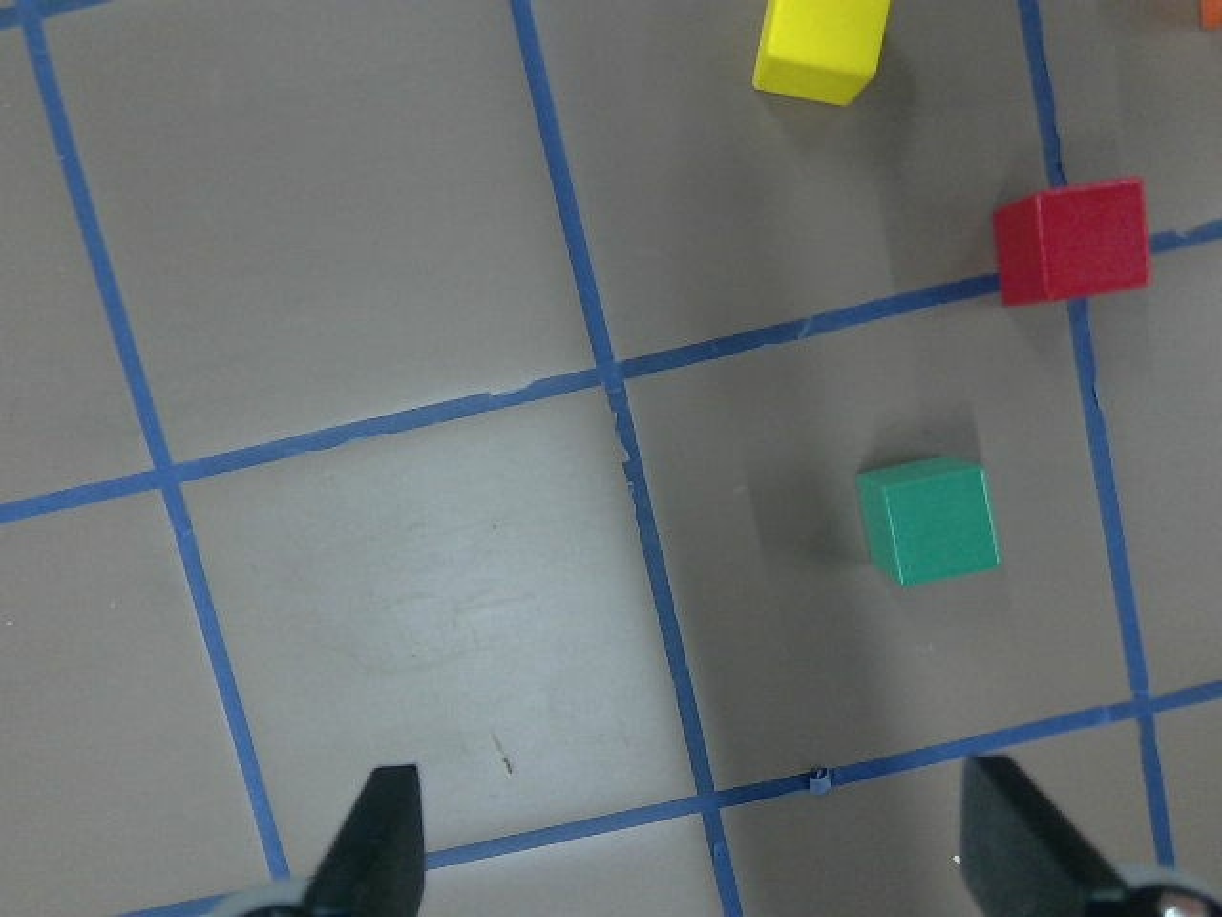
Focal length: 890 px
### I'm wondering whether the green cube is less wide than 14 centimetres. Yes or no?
yes

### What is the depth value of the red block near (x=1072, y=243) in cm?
approximately 40.1 centimetres

